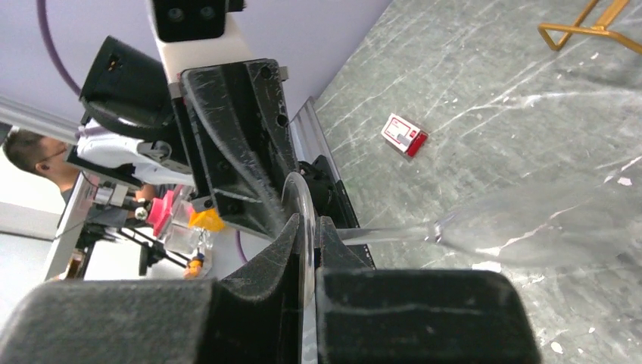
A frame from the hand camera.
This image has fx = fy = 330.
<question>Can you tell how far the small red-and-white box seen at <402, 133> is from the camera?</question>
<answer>Looks like 45.1 centimeters.</answer>
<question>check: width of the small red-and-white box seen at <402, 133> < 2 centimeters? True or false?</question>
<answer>False.</answer>
